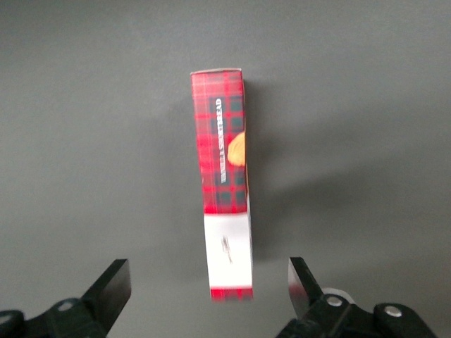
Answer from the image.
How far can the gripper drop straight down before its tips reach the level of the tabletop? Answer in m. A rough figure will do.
The drop is 0.18 m.
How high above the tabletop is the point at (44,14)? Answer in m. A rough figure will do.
Its height is 0.00 m.
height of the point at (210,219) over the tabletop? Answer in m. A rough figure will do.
It's 0.10 m up.
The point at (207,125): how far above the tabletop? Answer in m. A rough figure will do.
It's 0.10 m up.
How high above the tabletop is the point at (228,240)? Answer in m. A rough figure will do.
Its height is 0.10 m.
